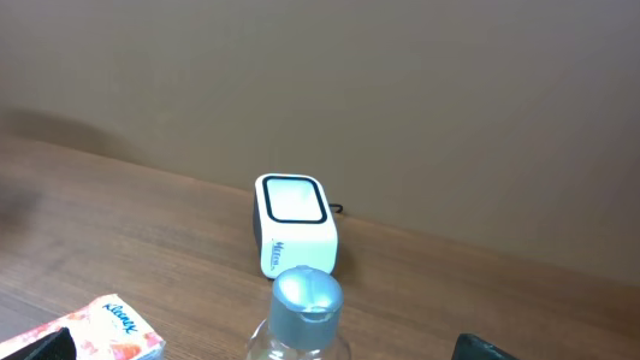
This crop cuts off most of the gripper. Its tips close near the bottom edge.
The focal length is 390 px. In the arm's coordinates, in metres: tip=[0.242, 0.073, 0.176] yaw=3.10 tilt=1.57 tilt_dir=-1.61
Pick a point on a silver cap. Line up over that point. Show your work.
Silver cap: at (308, 299)
Going straight down, the gripper lands: below the image
Error right in the image ≈ 0.022 m
Error up in the image ≈ 0.064 m
Image right, in the arm's axes = (cos(yaw), sin(yaw)) = (cos(3.10), sin(3.10)) = (-0.999, 0.042)
Image up, in the arm's axes = (-sin(yaw), cos(yaw)) = (-0.042, -0.999)
Move = error right × image right + error up × image up = 0.022 × (-0.999, 0.042) + 0.064 × (-0.042, -0.999) = (-0.025, -0.063) m
Goal = tip + move = (0.242, 0.073) + (-0.025, -0.063) = (0.217, 0.010) m
Distance to move = √((-0.025)² + (-0.063)²) = 0.068 m
Lined up before moving (within 0.02 m)? 0.068 ≥ 0.02, so no
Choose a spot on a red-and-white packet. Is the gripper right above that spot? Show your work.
Red-and-white packet: at (118, 343)
Going straight down, the gripper lands: below the image
Error right in the image ≈ -0.065 m
Error up in the image ≈ 0.079 m
Image right, in the arm's axes = (cos(yaw), sin(yaw)) = (cos(3.10), sin(3.10)) = (-0.999, 0.042)
Image up, in the arm's axes = (-sin(yaw), cos(yaw)) = (-0.042, -0.999)
Move = error right × image right + error up × image up = -0.065 × (-0.999, 0.042) + 0.079 × (-0.042, -0.999) = (0.062, -0.082) m
Goal = tip + move = (0.242, 0.073) + (0.062, -0.082) = (0.304, -0.009) m
Distance to move = √(0.062² + (-0.082)²) = 0.103 m
Lined up (within 0.02 m)? 0.103 ≥ 0.02, so no
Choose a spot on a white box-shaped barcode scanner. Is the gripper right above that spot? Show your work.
White box-shaped barcode scanner: at (295, 229)
Going straight down, the gripper lands: below the image
Error right in the image ≈ 0.050 m
Error up in the image ≈ 0.323 m
Image right, in the arm's axes = (cos(yaw), sin(yaw)) = (cos(3.10), sin(3.10)) = (-0.999, 0.042)
Image up, in the arm's axes = (-sin(yaw), cos(yaw)) = (-0.042, -0.999)
Move = error right × image right + error up × image up = 0.050 × (-0.999, 0.042) + 0.323 × (-0.042, -0.999) = (-0.064, -0.321) m
Goal = tip + move = (0.242, 0.073) + (-0.064, -0.321) = (0.178, -0.248) m
Distance to move = √((-0.064)² + (-0.321)²) = 0.327 m
Lined up (within 0.02 m)? 0.327 ≥ 0.02, so no
